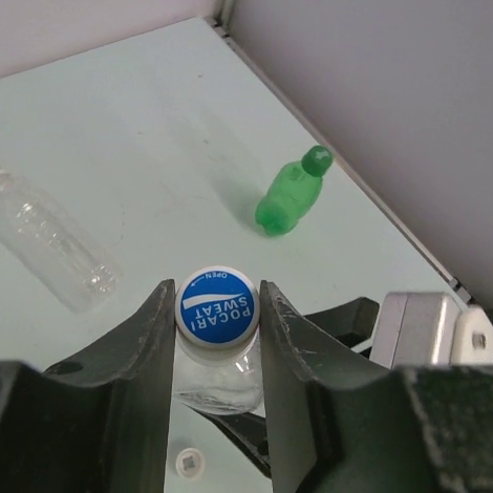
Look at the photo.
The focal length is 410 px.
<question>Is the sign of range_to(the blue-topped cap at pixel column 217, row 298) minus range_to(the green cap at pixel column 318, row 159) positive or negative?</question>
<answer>negative</answer>
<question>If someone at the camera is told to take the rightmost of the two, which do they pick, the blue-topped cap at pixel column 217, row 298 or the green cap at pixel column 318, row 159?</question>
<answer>the green cap</answer>
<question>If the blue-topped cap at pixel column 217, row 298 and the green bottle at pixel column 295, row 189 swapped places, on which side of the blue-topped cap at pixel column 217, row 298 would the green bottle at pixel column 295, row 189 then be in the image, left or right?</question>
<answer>left</answer>
